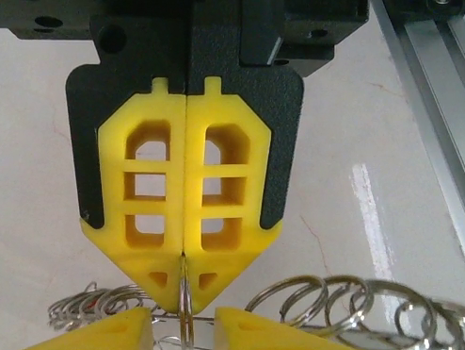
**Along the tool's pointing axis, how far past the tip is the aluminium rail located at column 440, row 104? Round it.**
19 centimeters

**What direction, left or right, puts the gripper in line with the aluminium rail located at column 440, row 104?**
right

